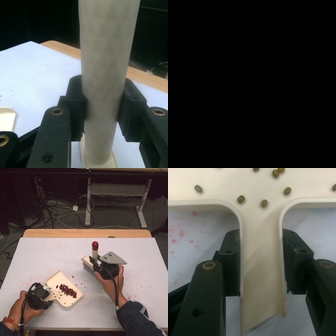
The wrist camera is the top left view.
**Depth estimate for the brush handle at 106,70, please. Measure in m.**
Around 0.072 m

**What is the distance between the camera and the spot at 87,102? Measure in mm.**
Around 87 mm

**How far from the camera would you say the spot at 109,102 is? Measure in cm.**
Around 8.3 cm

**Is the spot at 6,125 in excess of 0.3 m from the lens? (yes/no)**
No

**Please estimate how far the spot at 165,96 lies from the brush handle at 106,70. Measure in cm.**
Around 30.7 cm

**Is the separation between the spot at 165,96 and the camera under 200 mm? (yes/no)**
No

